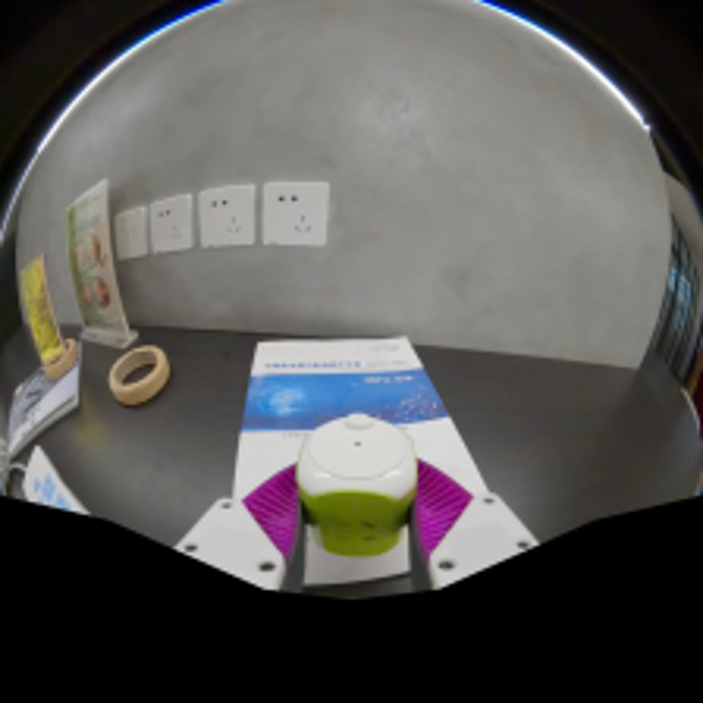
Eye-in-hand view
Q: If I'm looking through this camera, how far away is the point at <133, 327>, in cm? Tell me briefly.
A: The z-distance from the camera to the point at <133, 327> is 41.3 centimeters.
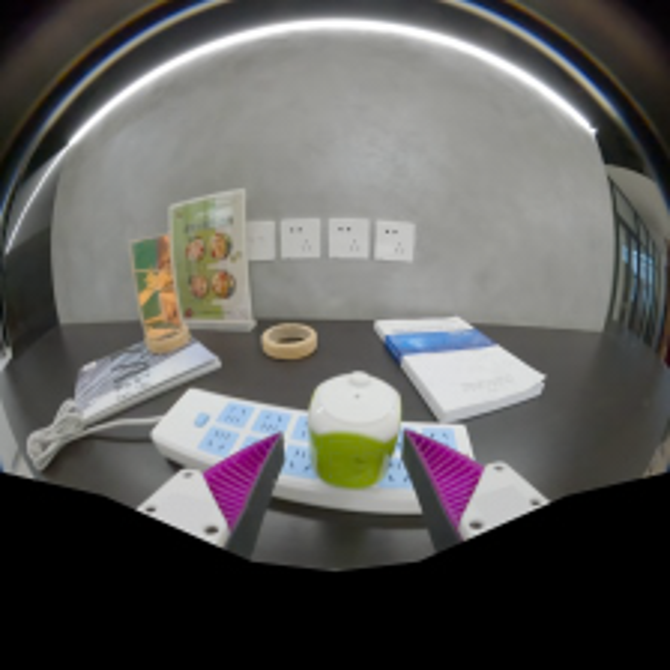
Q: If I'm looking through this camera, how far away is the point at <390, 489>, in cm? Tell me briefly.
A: The z-distance from the camera to the point at <390, 489> is 18.2 centimeters.
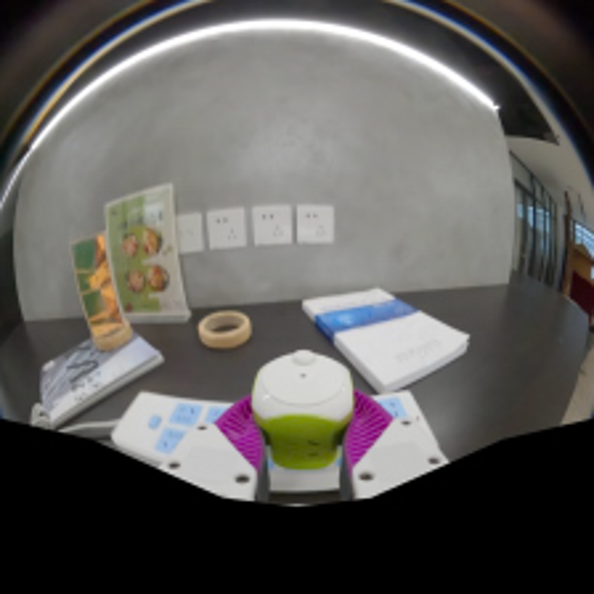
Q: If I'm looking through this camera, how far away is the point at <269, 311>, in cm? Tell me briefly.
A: The z-distance from the camera to the point at <269, 311> is 52.5 centimeters.
